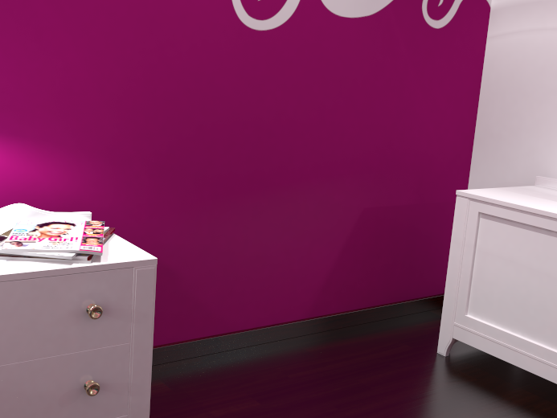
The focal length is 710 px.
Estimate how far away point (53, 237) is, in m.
1.75
